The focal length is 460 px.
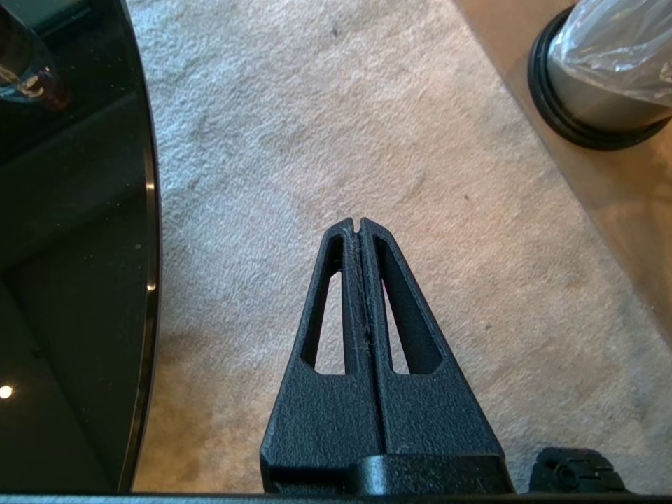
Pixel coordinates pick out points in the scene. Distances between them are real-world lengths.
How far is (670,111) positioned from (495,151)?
0.719 feet

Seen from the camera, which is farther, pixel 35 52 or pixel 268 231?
pixel 268 231

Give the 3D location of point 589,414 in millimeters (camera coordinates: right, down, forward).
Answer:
(361, 232, 662)

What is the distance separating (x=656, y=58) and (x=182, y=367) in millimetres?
668

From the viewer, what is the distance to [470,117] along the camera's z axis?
0.696 meters

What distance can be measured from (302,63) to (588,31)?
37.4 centimetres

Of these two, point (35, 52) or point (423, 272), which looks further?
point (423, 272)

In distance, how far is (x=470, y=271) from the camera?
2.212ft

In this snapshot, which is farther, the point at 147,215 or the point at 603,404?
the point at 603,404

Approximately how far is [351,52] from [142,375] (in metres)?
0.615

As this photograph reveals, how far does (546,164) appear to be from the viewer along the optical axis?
69.6cm

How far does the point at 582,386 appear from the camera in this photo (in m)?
0.666

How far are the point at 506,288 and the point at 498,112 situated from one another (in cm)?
26.4

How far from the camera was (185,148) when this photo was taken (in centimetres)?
66.9

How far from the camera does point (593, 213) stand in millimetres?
695

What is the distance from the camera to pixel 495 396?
65.8 centimetres

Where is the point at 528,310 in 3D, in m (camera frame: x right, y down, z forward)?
(0.277, 0.085, 0.673)

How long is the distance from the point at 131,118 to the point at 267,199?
44.8 cm

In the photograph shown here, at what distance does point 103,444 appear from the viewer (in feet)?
0.671

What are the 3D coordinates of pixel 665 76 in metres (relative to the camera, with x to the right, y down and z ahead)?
(0.333, -0.177, 0.477)

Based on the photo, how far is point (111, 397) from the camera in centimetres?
20.7
